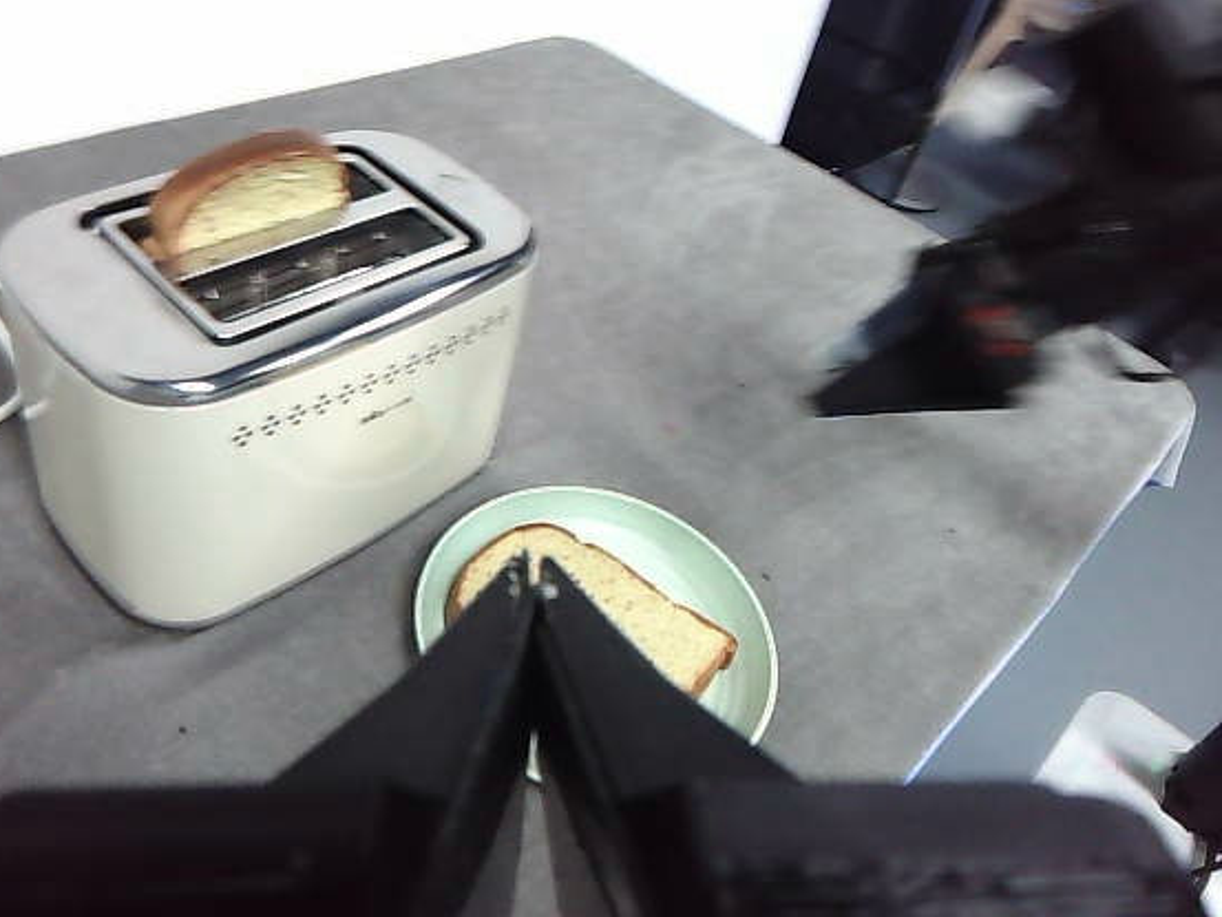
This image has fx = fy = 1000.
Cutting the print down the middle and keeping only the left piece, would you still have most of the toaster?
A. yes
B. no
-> A
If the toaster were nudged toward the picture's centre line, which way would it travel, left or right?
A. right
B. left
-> A
